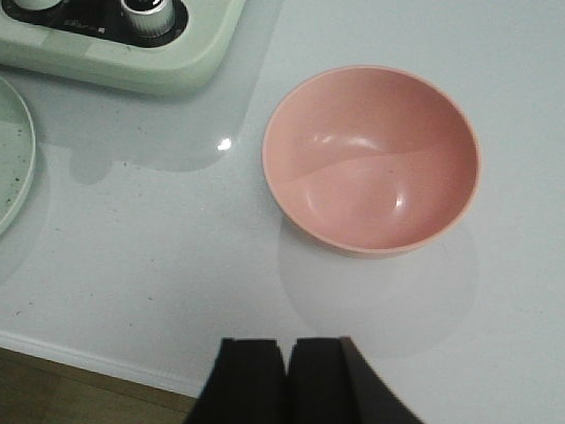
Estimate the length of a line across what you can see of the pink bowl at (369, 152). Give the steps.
Physical size ≈ 13.2 cm
Edge pixels: (263, 160), (478, 160)
Size in the image = 478 - 263 = 215 px
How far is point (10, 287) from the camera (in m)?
0.345
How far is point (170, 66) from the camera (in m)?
0.345
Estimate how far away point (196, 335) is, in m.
0.333
